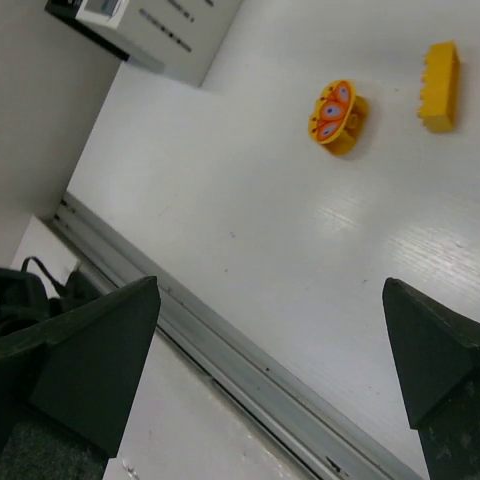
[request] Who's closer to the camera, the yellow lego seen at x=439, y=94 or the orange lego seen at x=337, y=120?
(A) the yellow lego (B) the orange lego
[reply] A
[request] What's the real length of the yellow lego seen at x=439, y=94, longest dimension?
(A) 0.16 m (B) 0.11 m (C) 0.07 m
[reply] C
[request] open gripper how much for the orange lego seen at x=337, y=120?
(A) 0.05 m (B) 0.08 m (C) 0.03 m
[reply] A
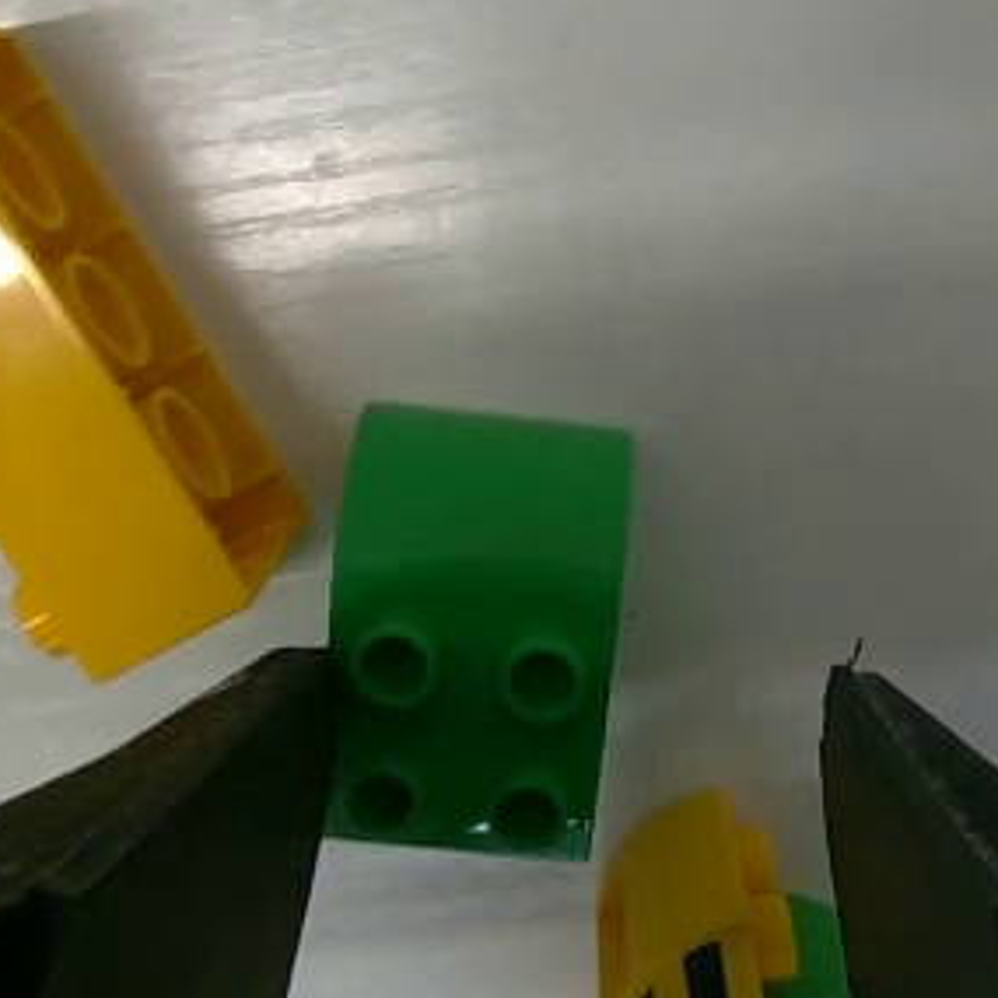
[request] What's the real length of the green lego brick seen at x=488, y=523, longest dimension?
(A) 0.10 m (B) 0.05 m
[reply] B
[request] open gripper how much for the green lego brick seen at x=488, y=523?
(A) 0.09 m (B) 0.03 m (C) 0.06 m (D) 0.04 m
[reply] B
